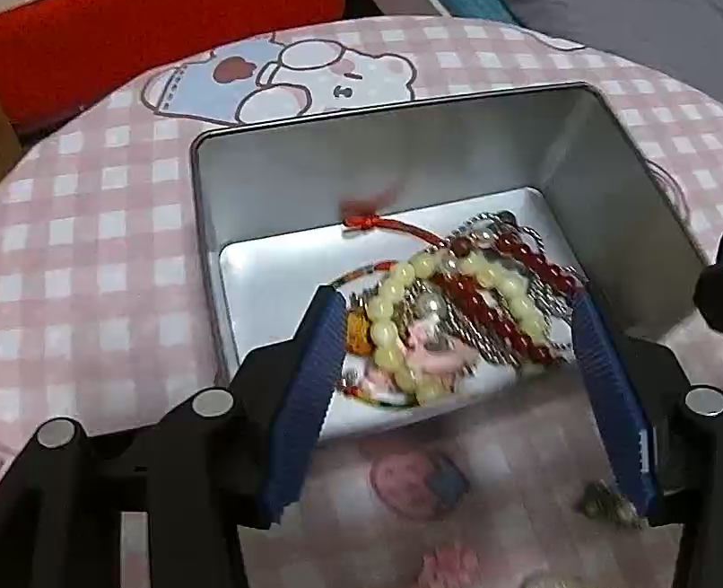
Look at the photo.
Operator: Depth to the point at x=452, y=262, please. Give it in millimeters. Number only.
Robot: 202
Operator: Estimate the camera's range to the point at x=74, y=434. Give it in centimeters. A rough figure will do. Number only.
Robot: 8
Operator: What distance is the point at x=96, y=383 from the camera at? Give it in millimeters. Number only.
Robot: 185
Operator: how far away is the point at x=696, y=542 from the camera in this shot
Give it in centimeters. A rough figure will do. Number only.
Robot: 5
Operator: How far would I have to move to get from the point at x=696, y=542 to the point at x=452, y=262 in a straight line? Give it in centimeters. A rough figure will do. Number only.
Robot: 15
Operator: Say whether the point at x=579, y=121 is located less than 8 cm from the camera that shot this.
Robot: no
